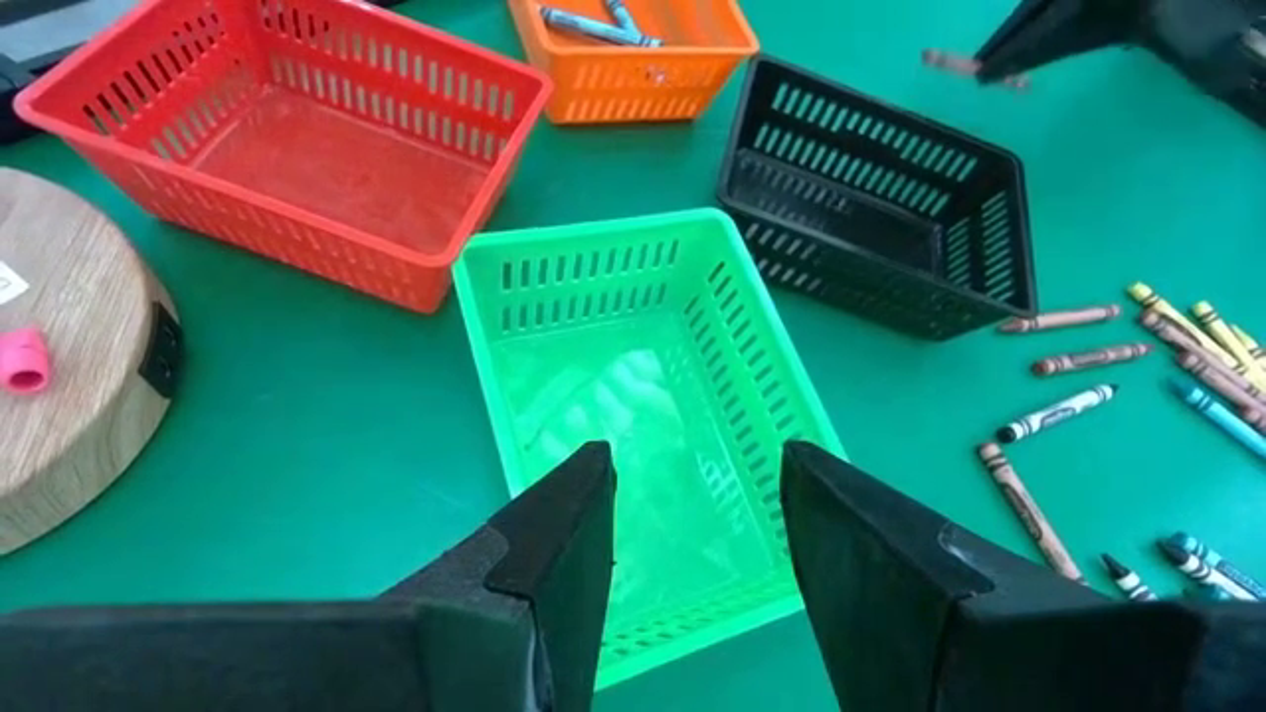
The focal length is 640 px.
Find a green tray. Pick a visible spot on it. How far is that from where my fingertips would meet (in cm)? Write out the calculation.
Where the fingertips would meet: at (697, 472), depth ≈ 11.0 cm
Green tray: at (653, 418), depth ≈ 27.3 cm
Ahead = object depth - fingertip depth = 27.3 - 11.0 = 16.3 cm
Right of the fingertips ≈ -0.3 cm
Down from the fingertips ≈ 0.5 cm
Total distance = √(ahead² + right² + down²) = √(16.3² + (-0.3)² + 0.5²) = 16.3 cm
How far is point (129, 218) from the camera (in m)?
0.255
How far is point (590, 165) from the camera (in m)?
0.334
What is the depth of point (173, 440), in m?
0.222
